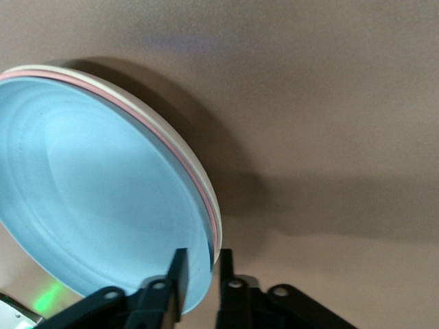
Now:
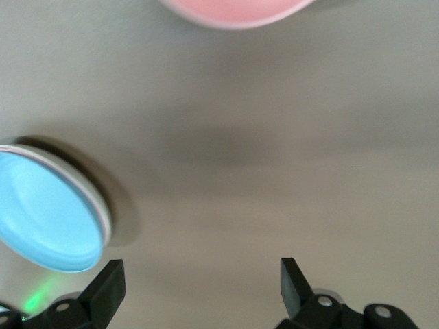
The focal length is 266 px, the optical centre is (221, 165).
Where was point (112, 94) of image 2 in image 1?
out of view
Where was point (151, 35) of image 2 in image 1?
out of view
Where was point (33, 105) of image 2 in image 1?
out of view
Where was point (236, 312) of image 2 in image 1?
out of view
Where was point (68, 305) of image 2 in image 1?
on the gripper
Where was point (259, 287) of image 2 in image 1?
out of view
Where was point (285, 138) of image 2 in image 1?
out of view
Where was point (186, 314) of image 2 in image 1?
out of view
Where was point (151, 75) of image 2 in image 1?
out of view
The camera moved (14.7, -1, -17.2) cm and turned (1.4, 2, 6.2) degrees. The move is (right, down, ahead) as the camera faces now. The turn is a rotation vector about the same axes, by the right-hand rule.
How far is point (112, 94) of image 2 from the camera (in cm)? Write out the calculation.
Same point in image 1: out of view, so can't triangulate
Estimated depth ≈ 26.7 cm
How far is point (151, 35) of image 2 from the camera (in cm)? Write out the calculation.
Same point in image 1: out of view, so can't triangulate
Estimated depth ≈ 22.4 cm
